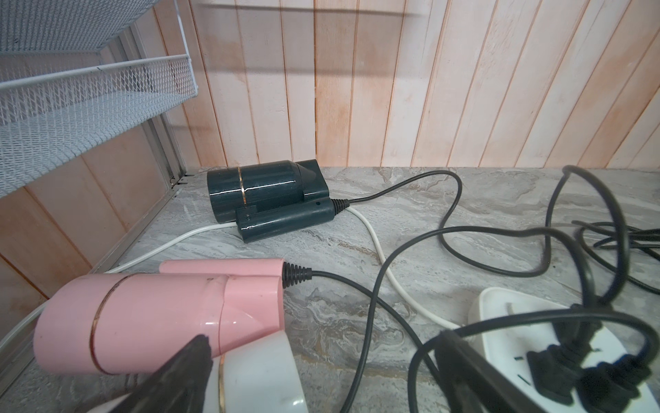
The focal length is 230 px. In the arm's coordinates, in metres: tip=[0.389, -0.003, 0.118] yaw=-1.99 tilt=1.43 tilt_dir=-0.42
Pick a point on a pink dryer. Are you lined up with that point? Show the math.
Pink dryer: at (153, 315)
Spot straight below the gripper: below the image
Gap right in the image ≈ -0.113 m
Gap up in the image ≈ 0.040 m
Image right, in the arm's axes = (cos(yaw), sin(yaw)) = (cos(-1.99), sin(-1.99)) = (-0.407, -0.913)
Image up, in the arm's axes = (-sin(yaw), cos(yaw)) = (0.913, -0.407)
Move = gap right × image right + gap up × image up = -0.113 × (-0.407, -0.913) + 0.040 × (0.913, -0.407) = (0.083, 0.087) m
Target = tip + move = (0.389, -0.003) + (0.083, 0.087) = (0.472, 0.084) m
Length of the move = √(0.083² + 0.087²) = 0.120 m
Lined up (within 0.02 m)? 0.120 ≥ 0.02, so no
